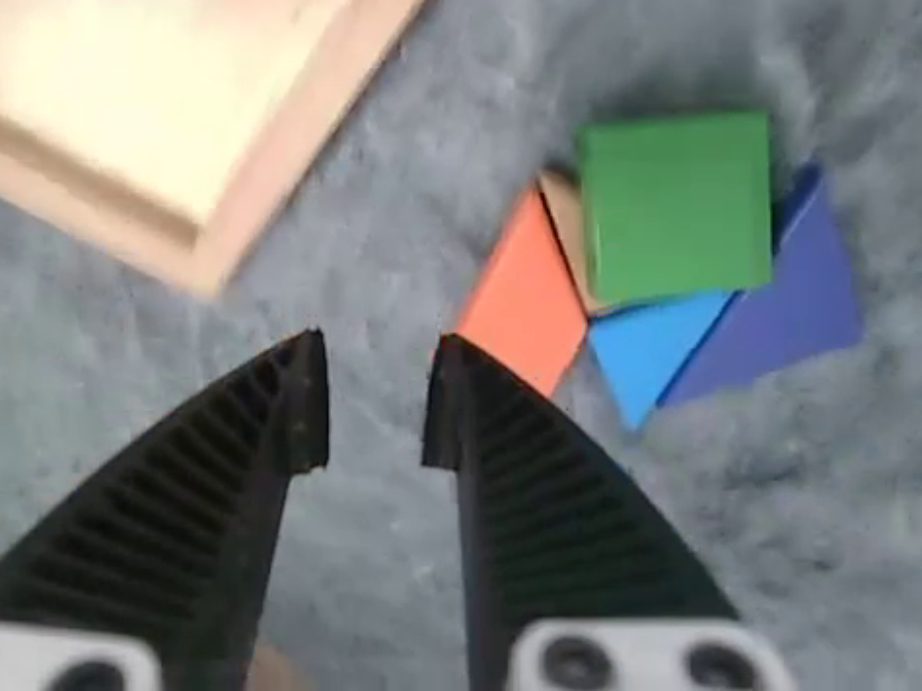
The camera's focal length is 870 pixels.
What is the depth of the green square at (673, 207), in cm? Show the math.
Physical size ≈ 3.6 cm
Opposite edges: (586, 216), (768, 199)
Apparent size = √((768 - 586)² + (216 - 199)²) = 183 px
Distance = focal length × physical size / apparent size = 870 × 3.6 / 183 = 17.1 cm
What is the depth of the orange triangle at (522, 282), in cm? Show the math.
Physical size ≈ 2.3 cm
Opposite edges: (488, 265), (582, 312)
Apparent size = √((582 - 488)² + (312 - 265)²) = 105 px
Distance = focal length × physical size / apparent size = 870 × 2.3 / 105 = 19.1 cm
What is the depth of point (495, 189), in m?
0.19
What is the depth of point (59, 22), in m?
0.17
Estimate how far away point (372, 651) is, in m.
0.26
